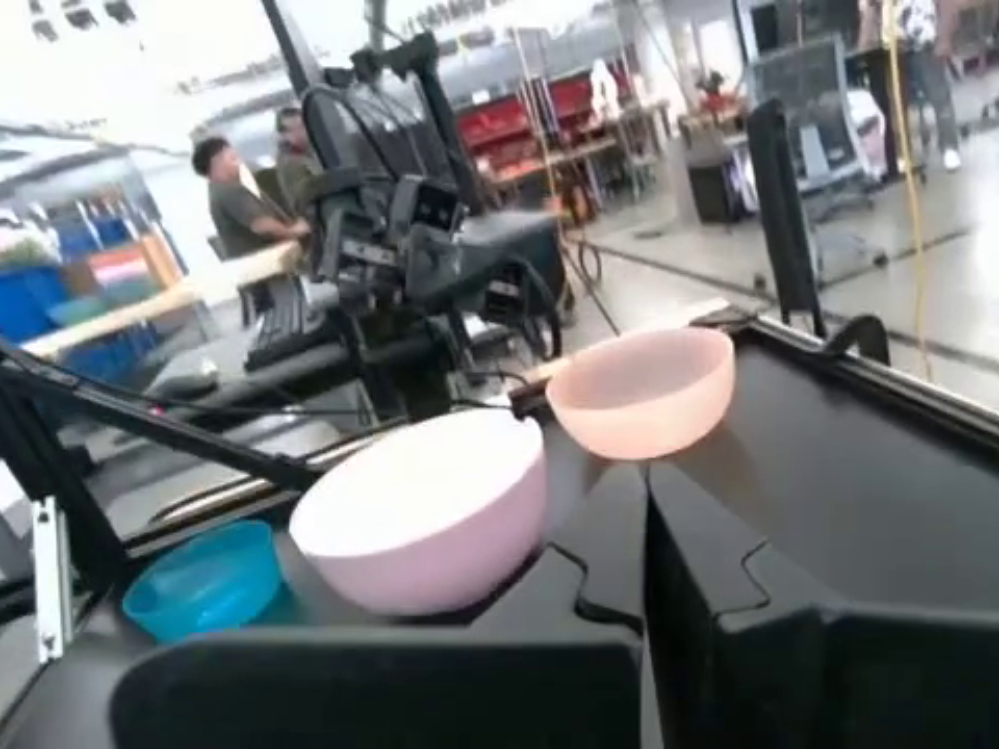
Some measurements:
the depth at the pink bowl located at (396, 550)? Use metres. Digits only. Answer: 0.399
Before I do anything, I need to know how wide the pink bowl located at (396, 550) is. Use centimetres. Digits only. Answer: 15.5
